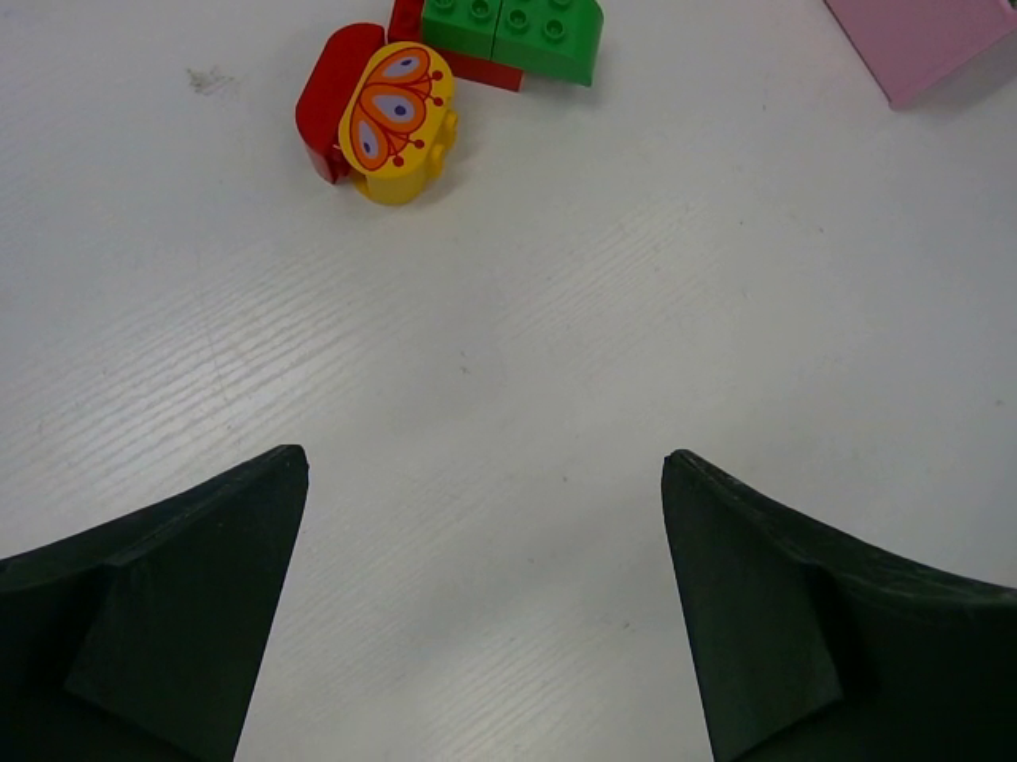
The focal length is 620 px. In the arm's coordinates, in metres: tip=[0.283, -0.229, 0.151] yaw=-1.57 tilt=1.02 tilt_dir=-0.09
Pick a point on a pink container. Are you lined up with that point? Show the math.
Pink container: at (909, 40)
Where the gripper would land if lowered straight down: (447, 466)
Error right in the picture ≈ 0.215 m
Error up in the picture ≈ 0.204 m
Picture right, in the arm's axes = (cos(yaw), sin(yaw)) = (cos(-1.57), sin(-1.57)) = (0.001, -1.000)
Picture up, in the arm's axes = (-sin(yaw), cos(yaw)) = (1.000, 0.001)
Move = error right × picture right + error up × picture up = 0.215 × (0.001, -1.000) + 0.204 × (1.000, 0.001) = (0.204, -0.215) m
Goal = tip + move = (0.283, -0.229) + (0.204, -0.215) = (0.487, -0.444) m
Length of the move = √(0.204² + (-0.215)²) = 0.296 m
Lined up (within 0.02 m)? 0.296 ≥ 0.02, so no
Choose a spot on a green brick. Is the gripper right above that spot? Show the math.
Green brick: at (549, 38)
Where the gripper would land if lowered straight down: (447, 466)
Error right in the picture ≈ 0.037 m
Error up in the picture ≈ 0.179 m
Picture right, in the arm's axes = (cos(yaw), sin(yaw)) = (cos(-1.57), sin(-1.57)) = (0.001, -1.000)
Picture up, in the arm's axes = (-sin(yaw), cos(yaw)) = (1.000, 0.001)
Move = error right × picture right + error up × picture up = 0.037 × (0.001, -1.000) + 0.179 × (1.000, 0.001) = (0.179, -0.037) m
Goal = tip + move = (0.283, -0.229) + (0.179, -0.037) = (0.462, -0.266) m
Length of the move = √(0.179² + (-0.037)²) = 0.183 m
Lined up (within 0.02 m)? 0.183 ≥ 0.02, so no
